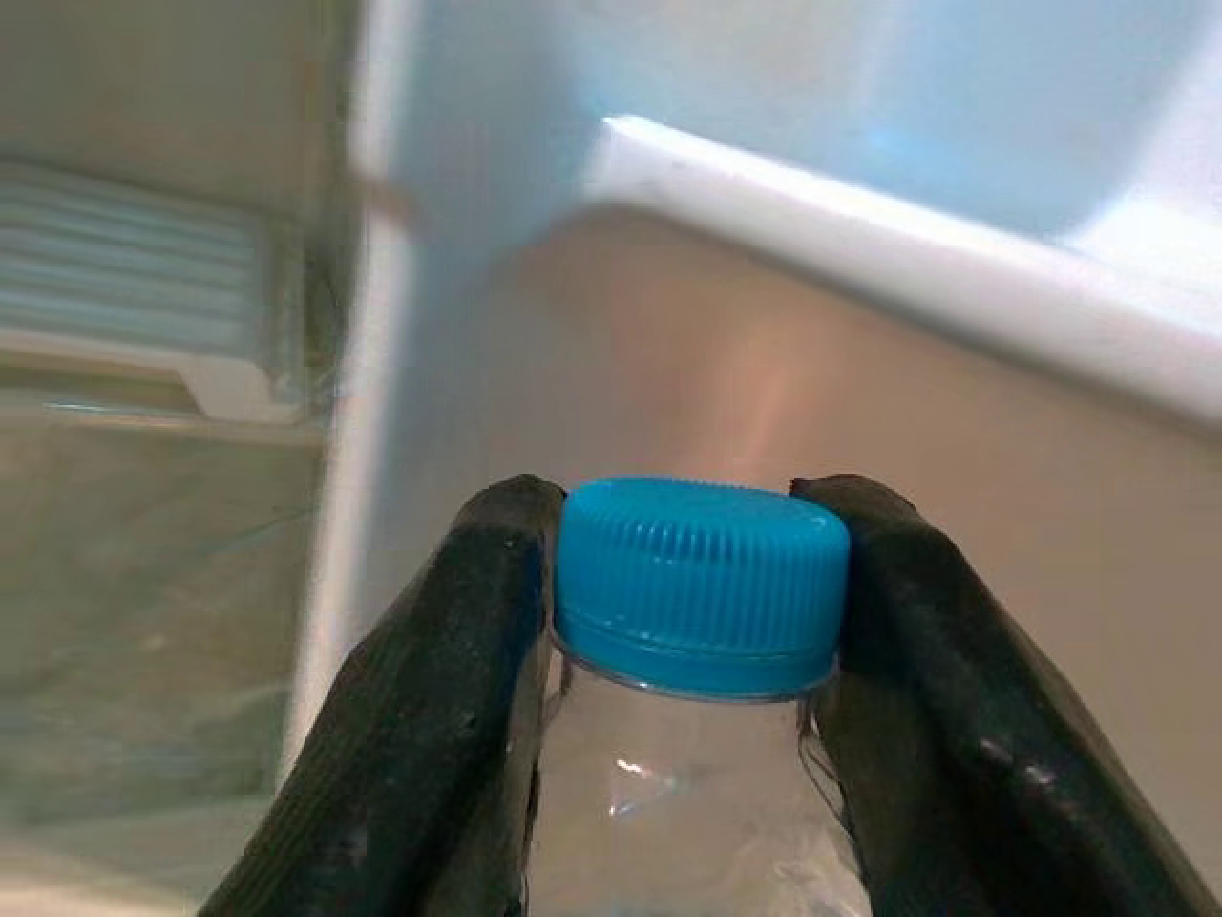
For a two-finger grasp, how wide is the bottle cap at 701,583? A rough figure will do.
29mm.

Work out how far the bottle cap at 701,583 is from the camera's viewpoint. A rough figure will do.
72mm.

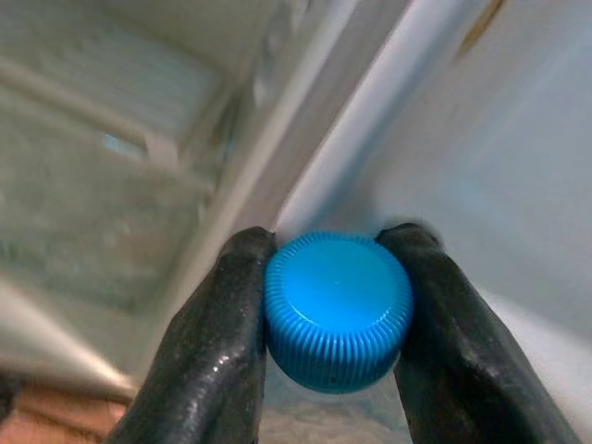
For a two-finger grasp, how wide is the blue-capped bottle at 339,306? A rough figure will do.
27mm.

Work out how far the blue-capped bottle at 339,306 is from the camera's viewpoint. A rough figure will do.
67mm.

